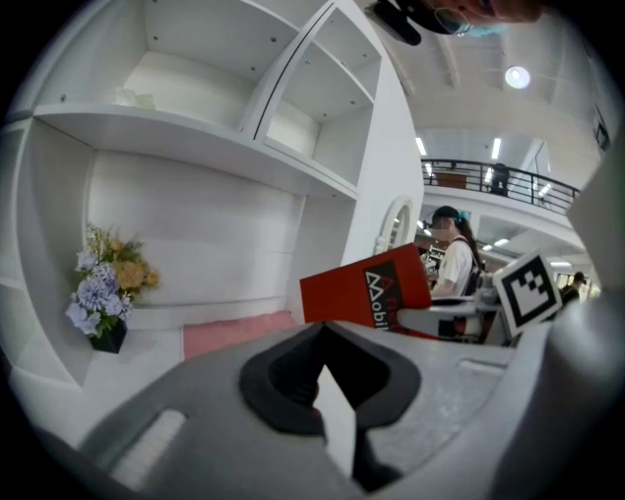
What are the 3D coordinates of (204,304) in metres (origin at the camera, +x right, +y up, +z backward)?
(-0.354, -0.178, -0.410)

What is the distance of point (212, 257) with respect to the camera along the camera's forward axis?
15.97 inches

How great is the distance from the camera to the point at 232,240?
1.429 feet

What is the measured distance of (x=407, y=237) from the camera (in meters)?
1.30

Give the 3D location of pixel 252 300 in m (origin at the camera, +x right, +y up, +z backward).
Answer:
(-0.226, -0.191, -0.522)

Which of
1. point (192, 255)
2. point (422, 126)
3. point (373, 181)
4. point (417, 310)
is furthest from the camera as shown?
point (422, 126)

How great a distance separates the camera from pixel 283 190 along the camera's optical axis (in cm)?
49.8

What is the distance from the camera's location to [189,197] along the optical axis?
32.2 cm

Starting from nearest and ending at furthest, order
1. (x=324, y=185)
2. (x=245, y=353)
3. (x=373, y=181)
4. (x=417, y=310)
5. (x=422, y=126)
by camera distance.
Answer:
1. (x=245, y=353)
2. (x=417, y=310)
3. (x=324, y=185)
4. (x=373, y=181)
5. (x=422, y=126)

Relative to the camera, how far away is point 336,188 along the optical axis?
32.1 cm

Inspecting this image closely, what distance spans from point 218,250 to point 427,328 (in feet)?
1.69

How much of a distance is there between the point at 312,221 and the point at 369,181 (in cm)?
50.6

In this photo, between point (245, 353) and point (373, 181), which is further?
point (373, 181)

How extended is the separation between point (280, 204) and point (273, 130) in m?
0.25

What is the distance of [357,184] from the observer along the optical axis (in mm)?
366

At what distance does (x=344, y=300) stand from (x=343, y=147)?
0.45 meters

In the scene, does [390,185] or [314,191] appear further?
[390,185]

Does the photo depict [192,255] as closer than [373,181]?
Yes

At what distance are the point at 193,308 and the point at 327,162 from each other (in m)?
0.65

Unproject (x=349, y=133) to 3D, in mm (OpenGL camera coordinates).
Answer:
(116, 370, -390)

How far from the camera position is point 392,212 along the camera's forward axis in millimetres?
992

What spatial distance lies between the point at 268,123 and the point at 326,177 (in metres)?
0.15

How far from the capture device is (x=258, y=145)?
0.19 metres
